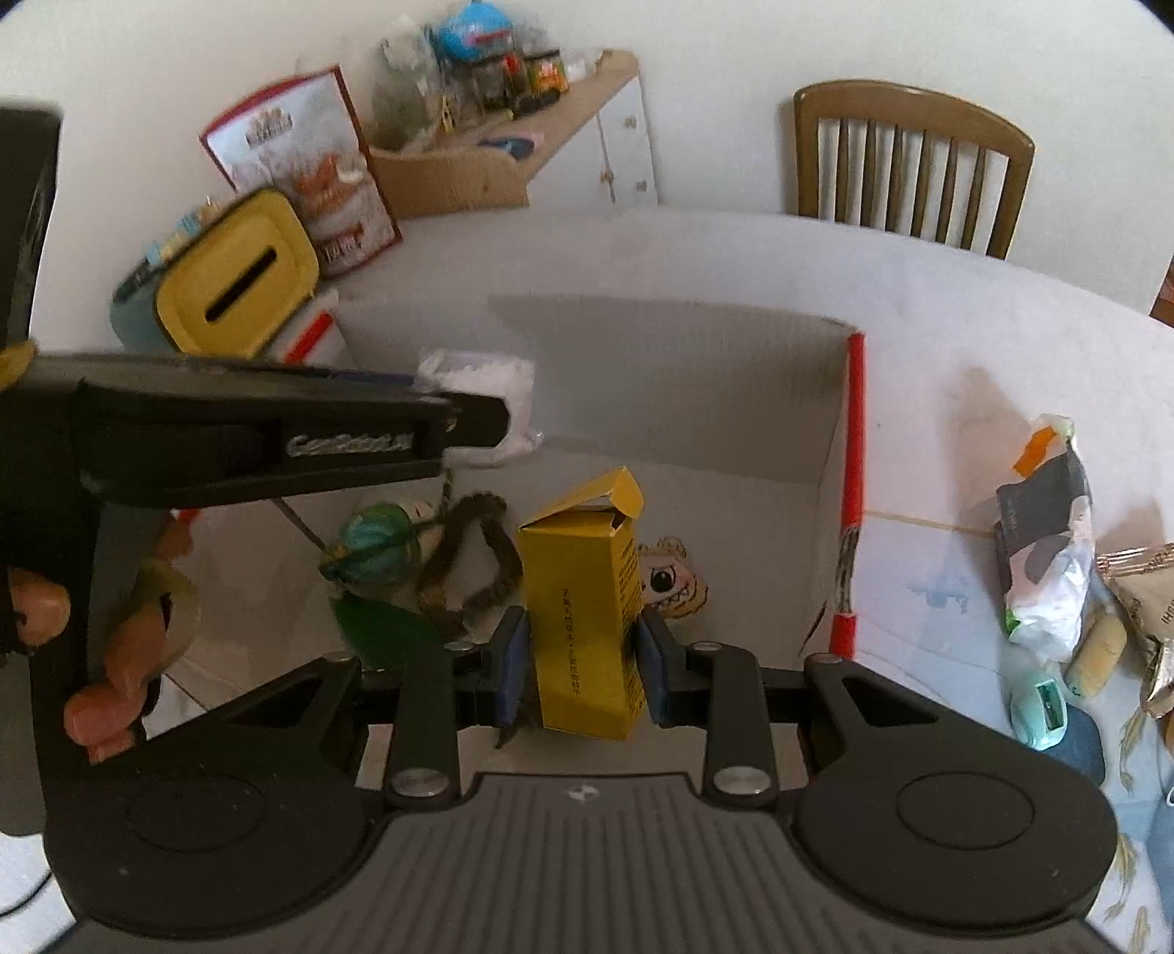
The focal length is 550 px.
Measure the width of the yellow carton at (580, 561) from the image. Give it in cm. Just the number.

2.7

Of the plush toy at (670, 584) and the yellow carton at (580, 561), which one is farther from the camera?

plush toy

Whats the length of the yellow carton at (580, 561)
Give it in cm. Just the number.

6.3

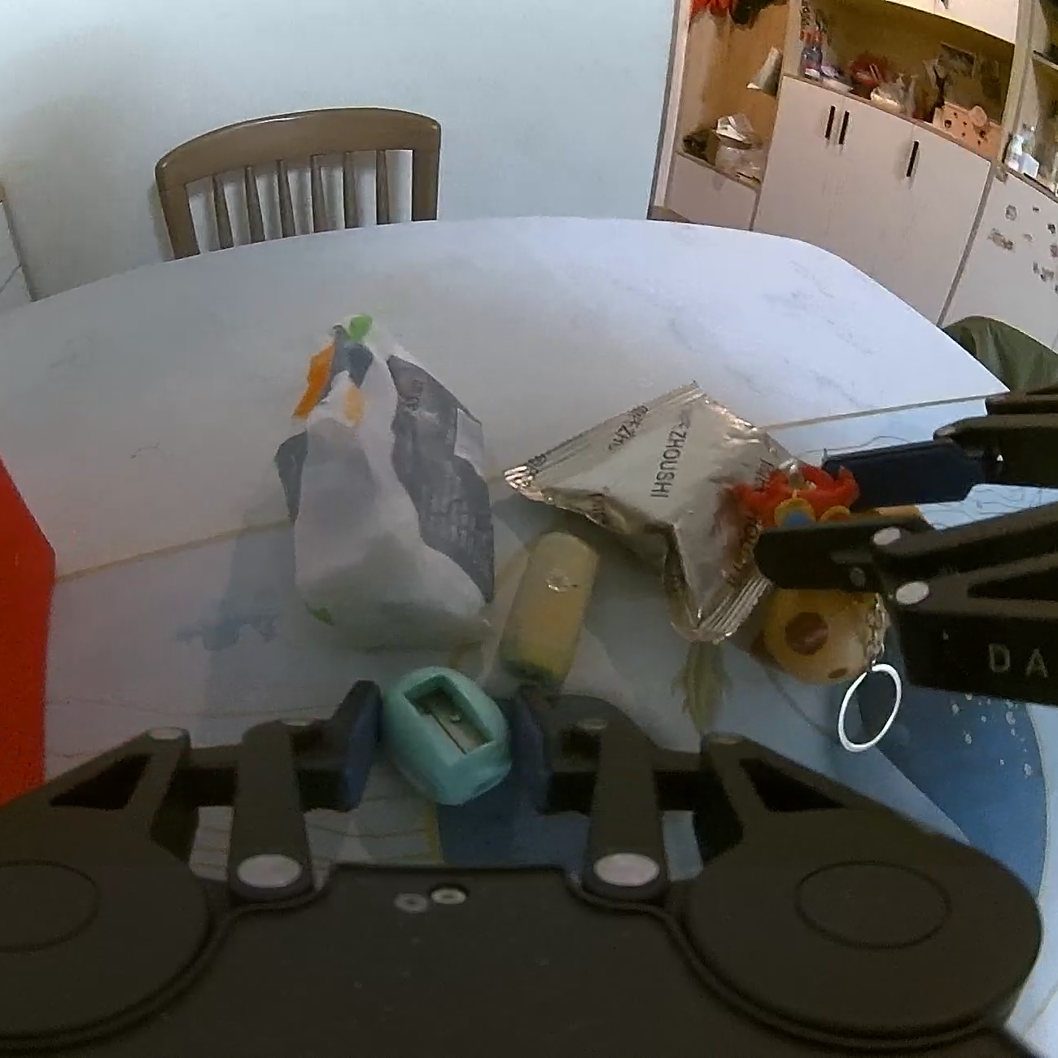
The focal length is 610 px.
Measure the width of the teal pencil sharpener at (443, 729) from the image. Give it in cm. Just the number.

3.2

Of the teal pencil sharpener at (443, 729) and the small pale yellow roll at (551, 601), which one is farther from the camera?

small pale yellow roll

